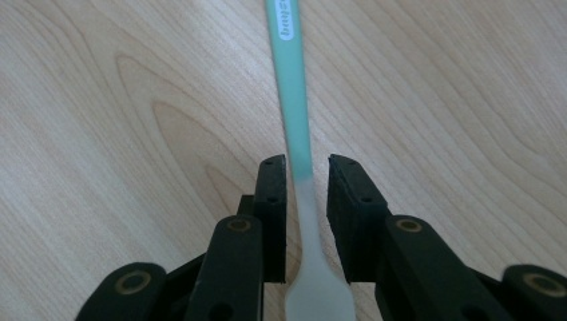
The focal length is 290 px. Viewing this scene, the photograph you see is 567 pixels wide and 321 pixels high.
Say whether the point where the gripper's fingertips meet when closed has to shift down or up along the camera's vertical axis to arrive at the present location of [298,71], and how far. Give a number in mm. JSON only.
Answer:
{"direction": "up", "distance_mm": 48}

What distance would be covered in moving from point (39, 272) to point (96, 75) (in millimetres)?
93

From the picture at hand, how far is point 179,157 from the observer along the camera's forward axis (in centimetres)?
13.5

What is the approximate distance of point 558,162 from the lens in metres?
0.148

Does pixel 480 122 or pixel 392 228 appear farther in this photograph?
pixel 480 122

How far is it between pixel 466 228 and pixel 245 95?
0.126 meters

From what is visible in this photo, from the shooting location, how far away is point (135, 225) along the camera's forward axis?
0.133 m

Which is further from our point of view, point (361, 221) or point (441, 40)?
point (441, 40)

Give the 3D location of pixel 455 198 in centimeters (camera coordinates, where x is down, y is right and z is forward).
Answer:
(1.9, 8.5, 14.3)

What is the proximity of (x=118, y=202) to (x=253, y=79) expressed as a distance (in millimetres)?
85

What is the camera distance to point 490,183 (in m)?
0.145

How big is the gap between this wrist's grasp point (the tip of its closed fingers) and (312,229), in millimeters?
33

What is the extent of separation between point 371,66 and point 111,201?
0.456 ft

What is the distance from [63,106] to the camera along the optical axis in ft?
0.435

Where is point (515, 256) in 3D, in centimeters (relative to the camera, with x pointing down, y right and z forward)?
(4.8, 11.6, 14.4)

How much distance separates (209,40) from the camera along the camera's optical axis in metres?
0.138

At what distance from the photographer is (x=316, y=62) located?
14.1 centimetres

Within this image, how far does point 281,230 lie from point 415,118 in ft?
0.338

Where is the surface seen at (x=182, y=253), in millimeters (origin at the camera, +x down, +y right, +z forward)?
(43, -46, 134)

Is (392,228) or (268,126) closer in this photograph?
(392,228)

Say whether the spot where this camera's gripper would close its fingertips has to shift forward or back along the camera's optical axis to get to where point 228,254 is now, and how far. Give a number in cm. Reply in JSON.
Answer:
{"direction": "back", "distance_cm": 5.3}

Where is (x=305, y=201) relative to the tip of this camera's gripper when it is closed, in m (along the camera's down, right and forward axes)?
(0.011, 0.001, 0.014)

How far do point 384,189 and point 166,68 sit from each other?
11.9 cm

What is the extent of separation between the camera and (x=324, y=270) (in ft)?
0.442

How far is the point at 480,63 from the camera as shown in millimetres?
147
